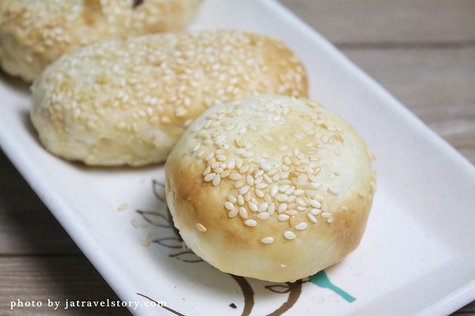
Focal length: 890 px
farther item, point (301, 79) vs point (309, 266) = point (301, 79)
farther item, the sesame seed bun located at (151, 90) vs point (439, 118) = point (439, 118)
range to point (232, 89) = 29.9 centimetres
true distance point (309, 266) to point (232, 89) = 7.2 centimetres
dist the sesame seed bun located at (151, 90) to point (301, 79) = 5.5 centimetres
